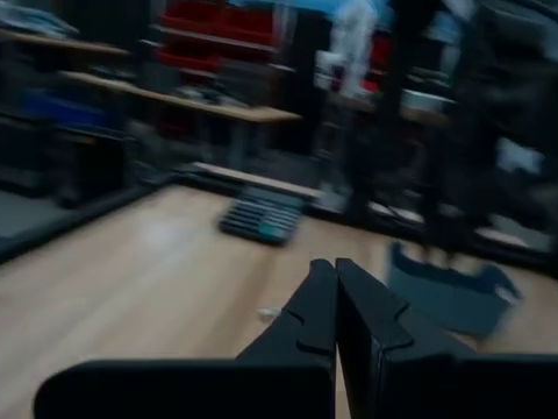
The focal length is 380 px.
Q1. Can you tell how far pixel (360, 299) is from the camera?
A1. 77 mm

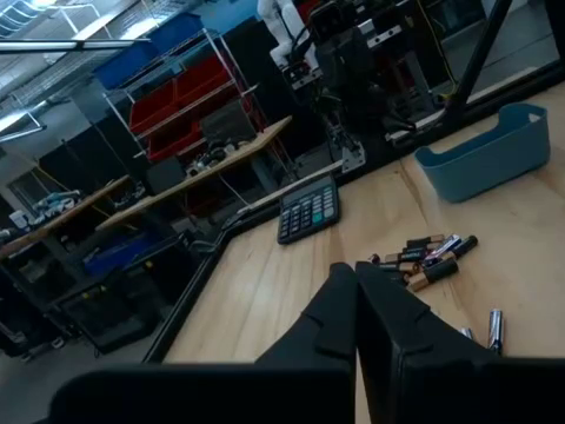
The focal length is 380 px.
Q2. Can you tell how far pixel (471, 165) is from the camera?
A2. 436 mm

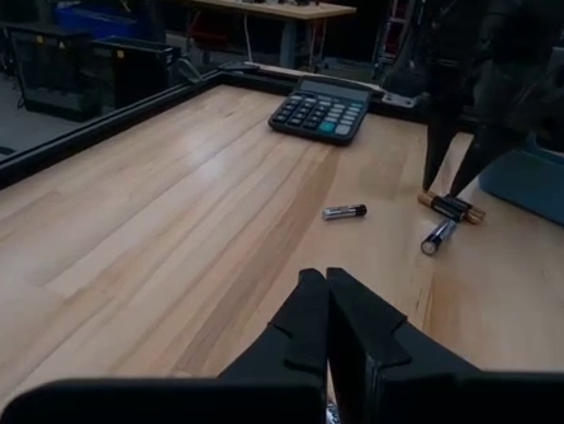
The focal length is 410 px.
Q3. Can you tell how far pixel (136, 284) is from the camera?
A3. 291 mm

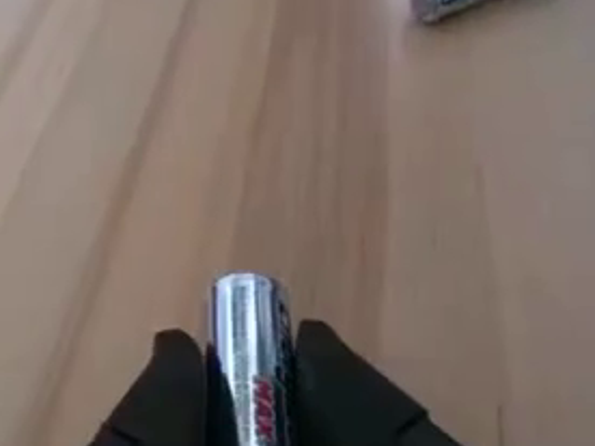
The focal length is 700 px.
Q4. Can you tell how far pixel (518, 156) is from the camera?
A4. 118 mm

